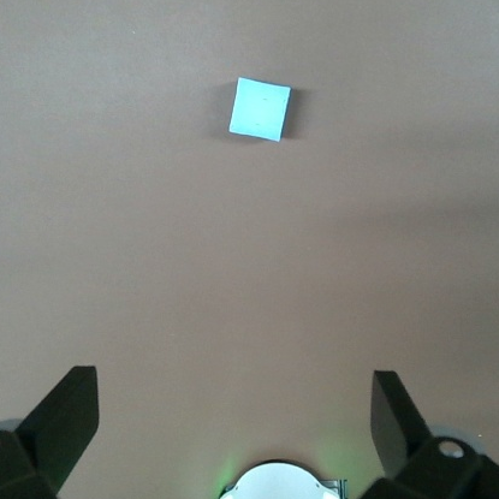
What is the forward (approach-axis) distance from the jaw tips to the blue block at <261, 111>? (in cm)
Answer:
Looks like 37 centimeters.
